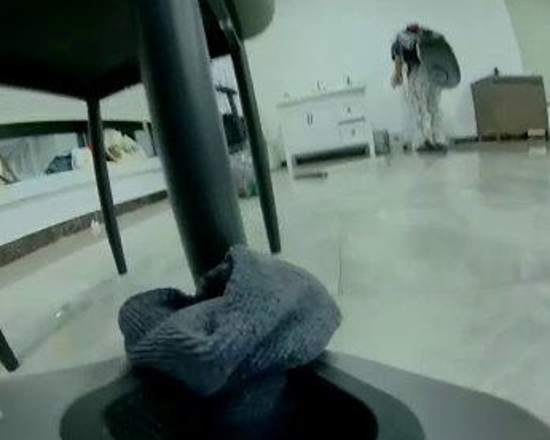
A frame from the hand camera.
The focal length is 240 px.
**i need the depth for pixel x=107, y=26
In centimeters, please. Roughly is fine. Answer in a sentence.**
The depth of pixel x=107, y=26 is 22 centimeters.

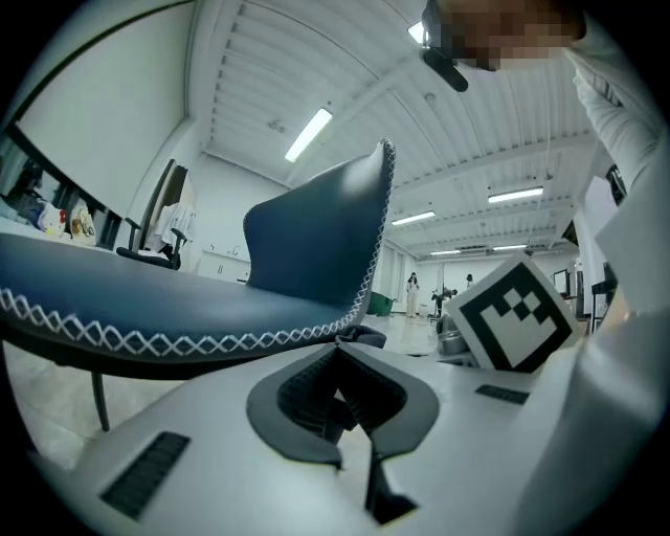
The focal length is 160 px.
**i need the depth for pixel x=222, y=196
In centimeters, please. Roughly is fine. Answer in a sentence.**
The depth of pixel x=222, y=196 is 267 centimeters.

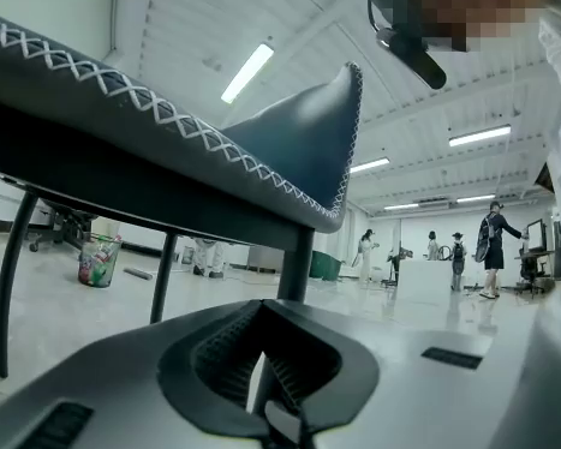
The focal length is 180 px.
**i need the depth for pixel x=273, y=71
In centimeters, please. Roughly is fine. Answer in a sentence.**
The depth of pixel x=273, y=71 is 203 centimeters.

